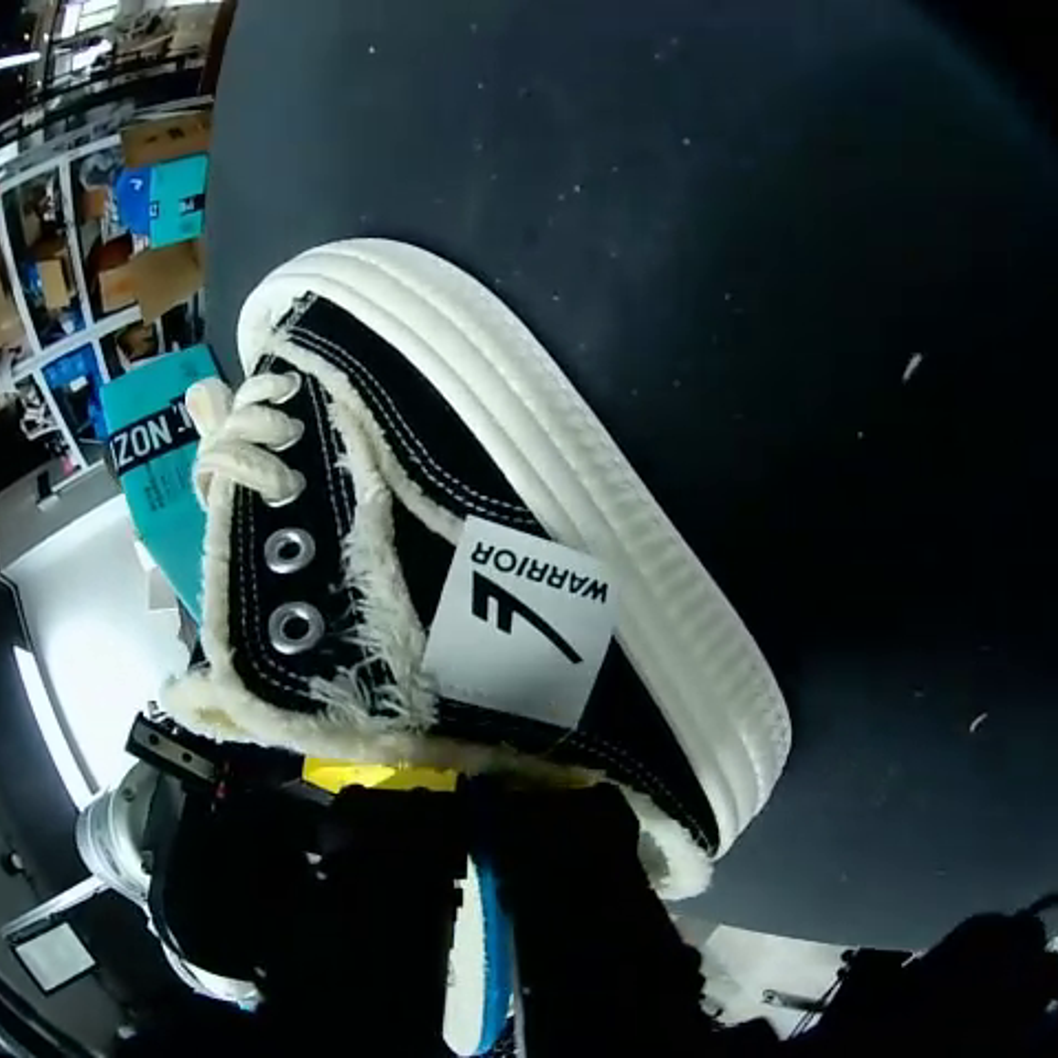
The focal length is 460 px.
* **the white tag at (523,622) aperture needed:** 0.036 metres.
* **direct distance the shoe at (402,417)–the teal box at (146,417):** 0.439 metres.
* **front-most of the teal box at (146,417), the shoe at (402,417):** The shoe.
